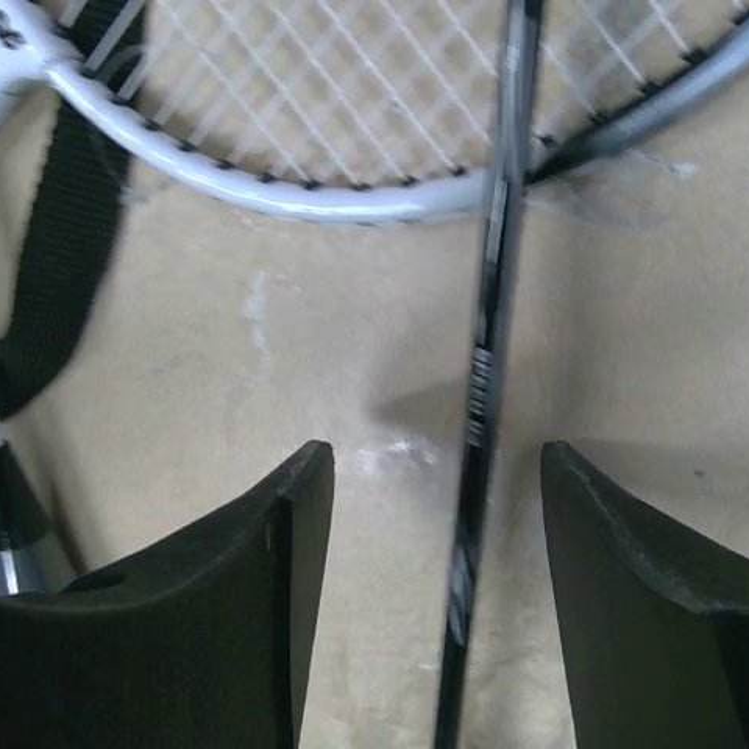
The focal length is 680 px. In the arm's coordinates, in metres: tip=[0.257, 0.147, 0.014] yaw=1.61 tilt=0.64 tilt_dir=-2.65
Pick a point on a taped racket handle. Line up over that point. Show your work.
Taped racket handle: at (25, 562)
Going straight down, the gripper lands at: (450, 439)
Gap right in the image ≈ -0.118 m
Gap up in the image ≈ -0.043 m
Image right, in the arm's axes = (cos(yaw), sin(yaw)) = (cos(1.61), sin(1.61)) = (-0.039, 0.999)
Image up, in the arm's axes = (-sin(yaw), cos(yaw)) = (-0.999, -0.039)
Move = gap right × image right + gap up × image up = -0.118 × (-0.039, 0.999) + (-0.043) × (-0.999, -0.039) = (0.048, -0.116) m
New position = tip + move = (0.257, 0.147) + (0.048, -0.116) = (0.305, 0.031) m
Length of the move = √(0.048² + (-0.116)²) = 0.126 m
Lined up to begin with (within 0.02 m)? 0.126 ≥ 0.02, so no
